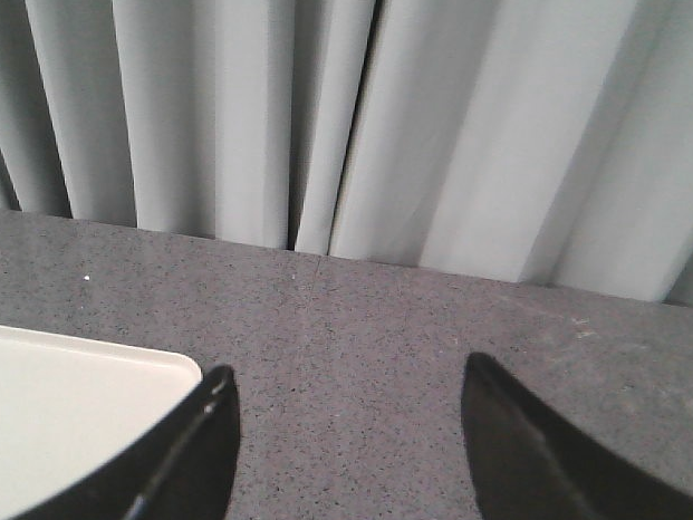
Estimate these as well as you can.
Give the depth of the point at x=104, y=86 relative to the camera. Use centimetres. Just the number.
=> 60.9
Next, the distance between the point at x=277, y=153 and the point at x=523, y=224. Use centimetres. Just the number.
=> 29.0
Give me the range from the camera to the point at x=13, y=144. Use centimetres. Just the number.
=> 63.5
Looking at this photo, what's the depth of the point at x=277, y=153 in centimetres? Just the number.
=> 60.1
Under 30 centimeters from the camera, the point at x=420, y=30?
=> no
